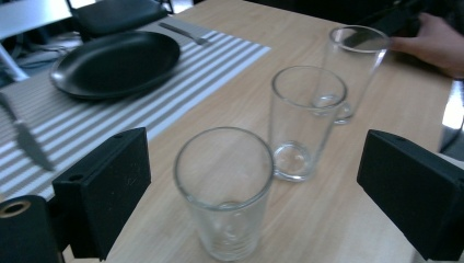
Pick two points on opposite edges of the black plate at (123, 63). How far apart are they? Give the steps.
Real span ≈ 20.7 cm
Opposite edges: (51, 79), (179, 52)
Span in the image = √((179 - 51)² + (79 - 52)²) = 131 px
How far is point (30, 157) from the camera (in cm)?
29.6
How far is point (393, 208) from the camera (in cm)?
8.0
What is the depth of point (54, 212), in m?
0.060
